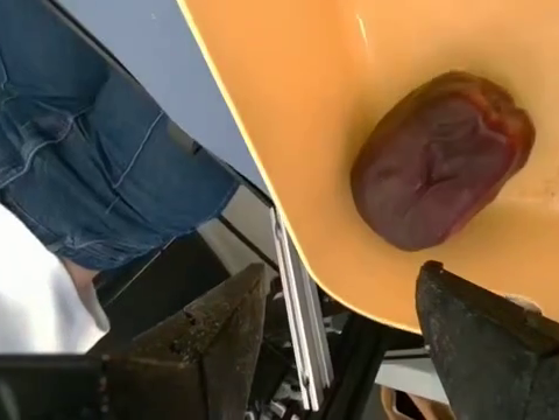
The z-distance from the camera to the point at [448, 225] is 163 millimetres.
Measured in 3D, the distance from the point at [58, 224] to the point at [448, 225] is 499 millimetres.
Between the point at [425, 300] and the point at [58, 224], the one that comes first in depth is the point at [425, 300].
